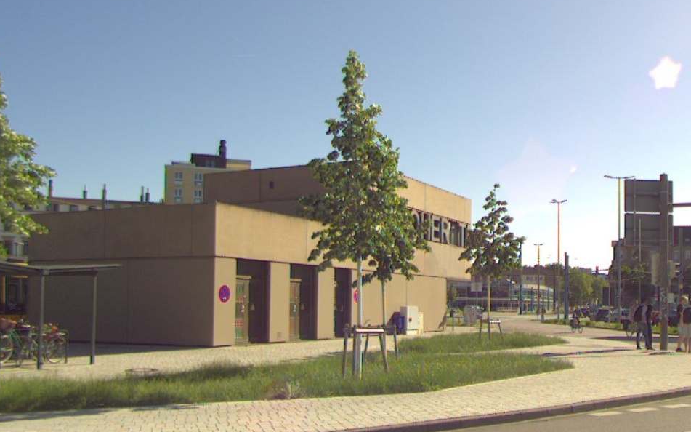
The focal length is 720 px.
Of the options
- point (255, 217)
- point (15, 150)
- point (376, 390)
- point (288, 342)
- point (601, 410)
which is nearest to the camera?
point (601, 410)

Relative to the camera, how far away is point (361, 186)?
13.9m

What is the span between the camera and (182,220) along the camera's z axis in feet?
81.1

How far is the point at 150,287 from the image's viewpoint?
25229 millimetres

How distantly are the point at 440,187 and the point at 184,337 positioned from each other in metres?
19.4

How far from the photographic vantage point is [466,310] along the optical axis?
58251 millimetres

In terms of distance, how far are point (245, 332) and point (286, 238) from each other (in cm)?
386

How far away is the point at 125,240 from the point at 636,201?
18299 millimetres

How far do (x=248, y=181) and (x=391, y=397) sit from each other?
84.0 ft

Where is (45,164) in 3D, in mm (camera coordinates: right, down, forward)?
(-4778, -767, 12411)

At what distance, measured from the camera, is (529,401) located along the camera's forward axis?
31.2ft

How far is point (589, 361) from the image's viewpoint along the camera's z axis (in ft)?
56.4

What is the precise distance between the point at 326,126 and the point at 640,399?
7.56 metres

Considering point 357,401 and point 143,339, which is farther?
point 143,339

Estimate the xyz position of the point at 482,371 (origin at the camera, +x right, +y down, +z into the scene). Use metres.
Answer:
(2.76, 3.02, 14.10)

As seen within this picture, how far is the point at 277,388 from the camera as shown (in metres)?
11.7

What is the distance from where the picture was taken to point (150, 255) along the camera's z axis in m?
25.4

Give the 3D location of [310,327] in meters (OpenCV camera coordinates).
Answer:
(-1.36, 4.26, 28.62)

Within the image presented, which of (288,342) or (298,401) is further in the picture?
(288,342)

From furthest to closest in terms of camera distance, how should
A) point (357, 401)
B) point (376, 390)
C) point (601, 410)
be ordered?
point (376, 390)
point (357, 401)
point (601, 410)

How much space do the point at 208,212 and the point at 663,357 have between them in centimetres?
1472

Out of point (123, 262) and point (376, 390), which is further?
point (123, 262)

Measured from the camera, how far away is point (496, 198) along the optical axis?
26573 mm
